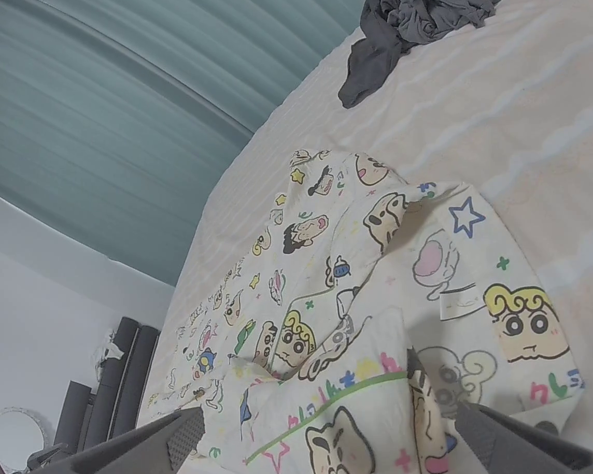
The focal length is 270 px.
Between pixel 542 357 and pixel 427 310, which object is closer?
pixel 542 357

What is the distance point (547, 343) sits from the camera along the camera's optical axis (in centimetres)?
8.2

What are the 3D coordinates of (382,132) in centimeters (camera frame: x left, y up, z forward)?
(-10.0, 12.6, 30.4)

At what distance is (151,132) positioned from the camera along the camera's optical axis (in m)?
1.546

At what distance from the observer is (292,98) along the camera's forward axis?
3.404 ft

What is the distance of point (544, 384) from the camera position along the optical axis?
74 millimetres

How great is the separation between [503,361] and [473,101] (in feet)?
0.734

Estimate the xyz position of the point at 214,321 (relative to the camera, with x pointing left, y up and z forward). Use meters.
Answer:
(0.139, -0.138, 0.426)

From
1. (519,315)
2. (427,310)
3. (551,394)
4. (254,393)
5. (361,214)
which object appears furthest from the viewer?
(361,214)

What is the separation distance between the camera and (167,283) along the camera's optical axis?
2.381m

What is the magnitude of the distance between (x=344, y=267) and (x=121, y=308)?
2.396 meters

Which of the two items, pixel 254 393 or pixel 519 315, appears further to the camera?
pixel 254 393

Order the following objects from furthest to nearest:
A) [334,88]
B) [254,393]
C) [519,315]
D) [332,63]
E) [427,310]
1. [332,63]
2. [334,88]
3. [254,393]
4. [427,310]
5. [519,315]

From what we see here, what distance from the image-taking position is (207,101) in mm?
1457

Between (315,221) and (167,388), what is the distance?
463 millimetres

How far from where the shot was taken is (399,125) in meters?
0.284

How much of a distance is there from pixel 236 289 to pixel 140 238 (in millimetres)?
2033

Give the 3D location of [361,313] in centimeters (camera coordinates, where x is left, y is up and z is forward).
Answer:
(-4.7, -5.5, 18.6)

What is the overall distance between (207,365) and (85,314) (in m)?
2.191

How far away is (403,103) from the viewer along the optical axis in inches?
11.92

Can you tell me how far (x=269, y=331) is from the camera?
0.274 metres

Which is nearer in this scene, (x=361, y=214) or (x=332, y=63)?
(x=361, y=214)

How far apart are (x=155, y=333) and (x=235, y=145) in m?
1.632
